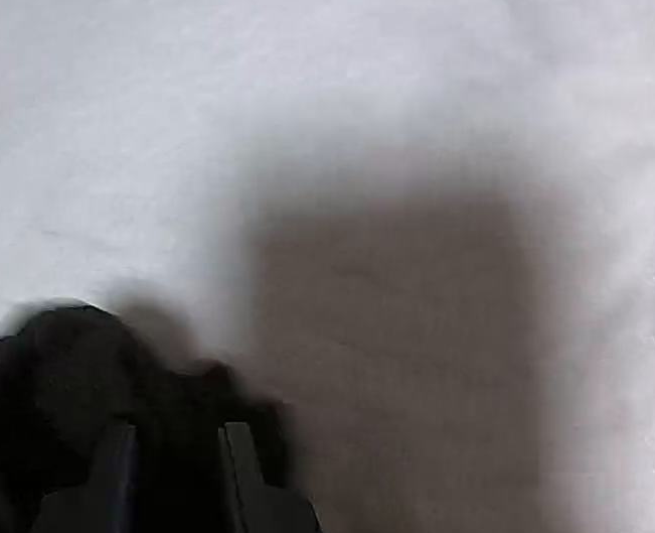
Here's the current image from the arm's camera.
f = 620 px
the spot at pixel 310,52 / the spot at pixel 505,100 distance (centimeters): 6.2
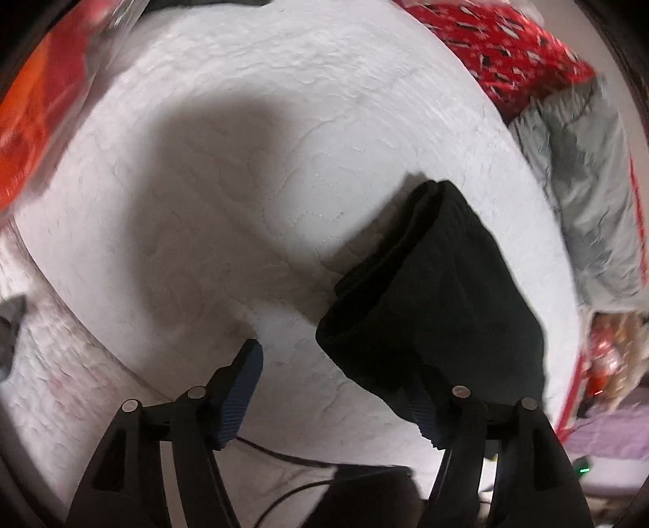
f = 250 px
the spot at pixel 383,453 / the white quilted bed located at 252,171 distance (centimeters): 21.1
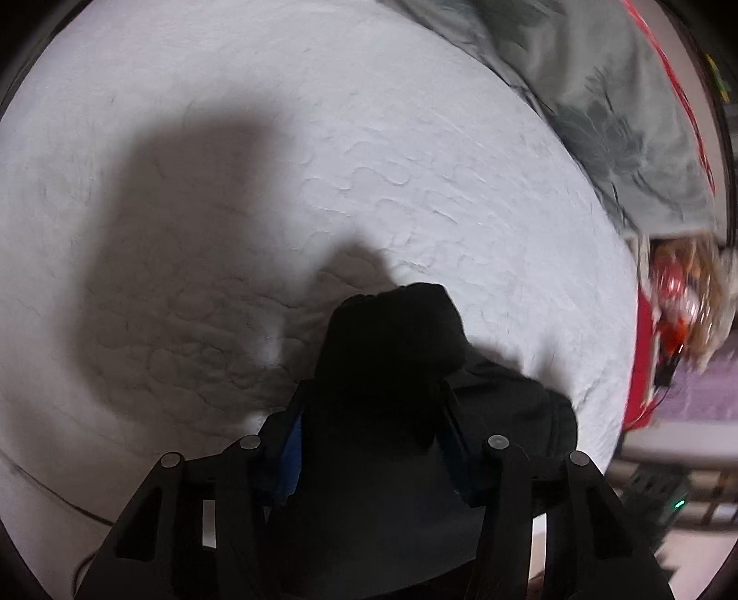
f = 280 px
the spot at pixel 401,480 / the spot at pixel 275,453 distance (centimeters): 5.2
